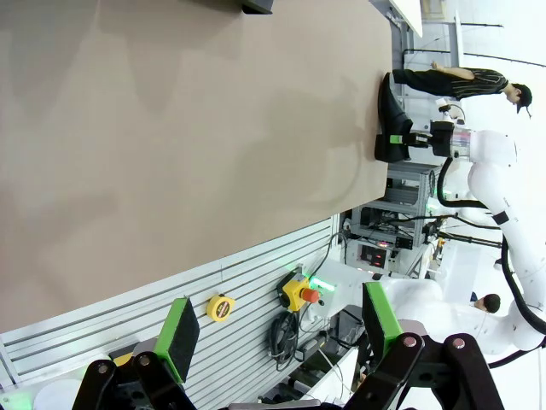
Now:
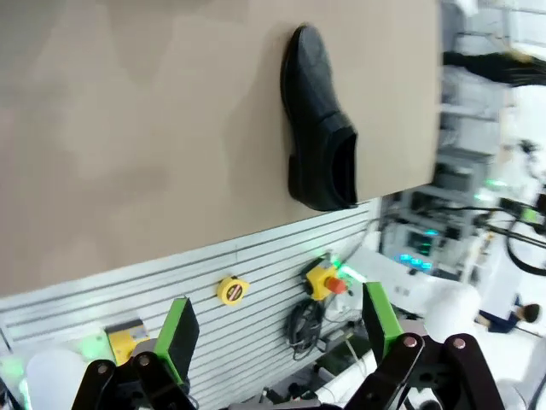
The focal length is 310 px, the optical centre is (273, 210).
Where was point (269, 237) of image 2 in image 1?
[248, 255]
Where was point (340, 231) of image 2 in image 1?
[308, 246]
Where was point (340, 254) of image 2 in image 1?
[309, 267]
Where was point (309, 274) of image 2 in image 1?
[285, 287]
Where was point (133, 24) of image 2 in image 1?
[152, 62]
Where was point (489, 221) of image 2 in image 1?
[439, 228]
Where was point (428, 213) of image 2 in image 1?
[379, 227]
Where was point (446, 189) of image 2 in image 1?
[394, 202]
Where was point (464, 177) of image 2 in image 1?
[412, 189]
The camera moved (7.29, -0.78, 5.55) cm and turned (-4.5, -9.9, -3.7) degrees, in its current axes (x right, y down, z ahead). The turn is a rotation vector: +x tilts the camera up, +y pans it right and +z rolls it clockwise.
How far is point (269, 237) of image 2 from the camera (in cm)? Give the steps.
Same point in image 1: (248, 255)
Lens distortion: small
With the camera's turn undone = (248, 255) rotated by (4.5, 9.9, 3.7) degrees = (300, 230)
Disparity in x = 300 - 269 = 31 px
Pixels from centre = 300 - 273 = 27 px
Depth = (focal length * move right - pixels from centre * move ahead) / disparity = (310 * 7.29 - 27 * 5.55) / 31 = (2259.9 - 149.85) / 31 = 2110.05 / 31 = 68.1 cm
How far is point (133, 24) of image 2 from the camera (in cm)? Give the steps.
Same point in image 1: (152, 62)
Lens distortion: too large to triangulate
Estimated depth: about 26.1 cm
